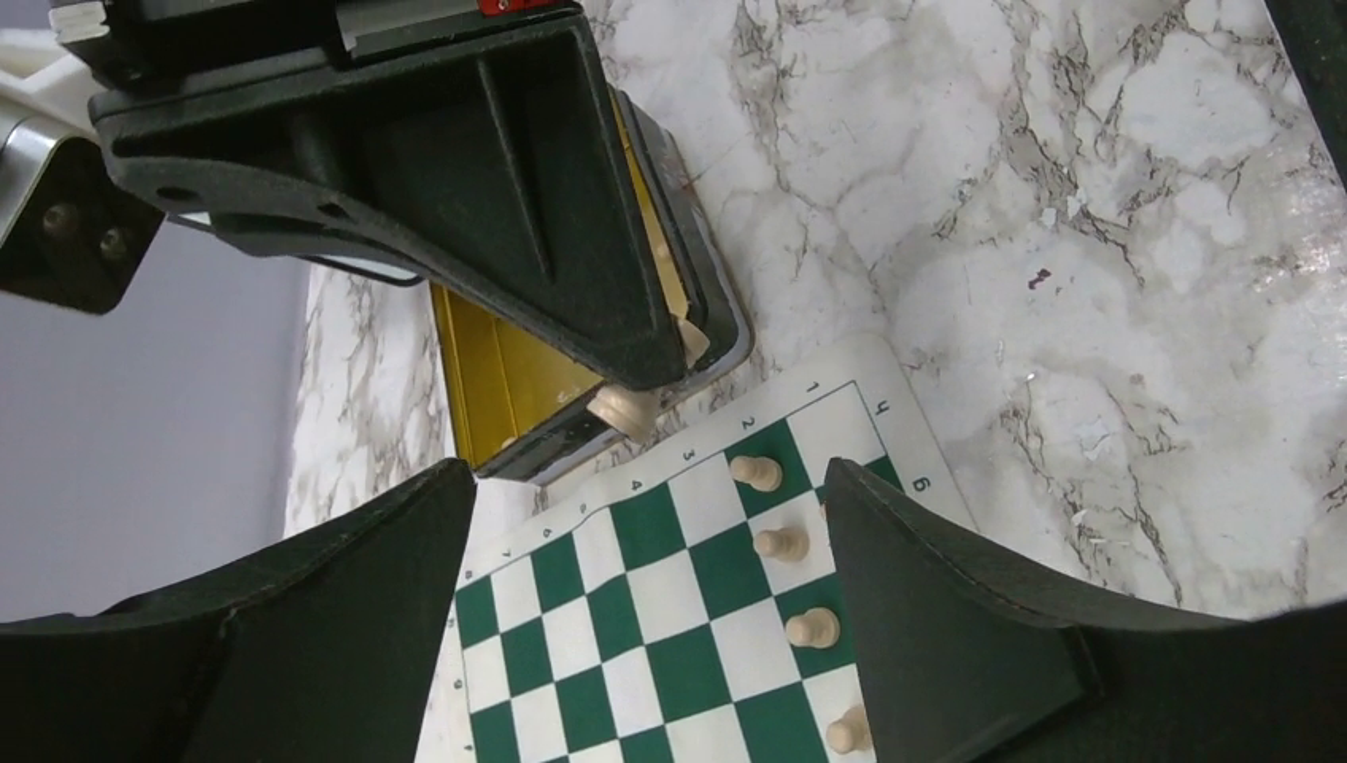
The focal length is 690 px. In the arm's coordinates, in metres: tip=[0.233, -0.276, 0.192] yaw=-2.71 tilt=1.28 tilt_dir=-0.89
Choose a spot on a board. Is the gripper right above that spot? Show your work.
Board: pixel (620, 658)
Going straight down, the gripper lands at: (923, 541)
Offset right in the picture ~ -0.160 m
Offset up in the picture ~ -0.049 m
Picture right, in the arm's axes = (cos(yaw), sin(yaw)) = (cos(-2.71), sin(-2.71)) = (-0.908, -0.418)
Picture up, in the arm's axes = (-sin(yaw), cos(yaw)) = (0.418, -0.908)
Move = offset right * picture right + offset up * picture up = -0.160 * (-0.908, -0.418) + (-0.049) * (0.418, -0.908) = (0.125, 0.111) m
Goal = tip + move = (0.233, -0.276) + (0.125, 0.111) = (0.358, -0.165) m
Distance to move = sqrt(0.125**2 + 0.111**2) = 0.167 m
Lined up (within 0.02 m)? 0.167 >= 0.02, so no
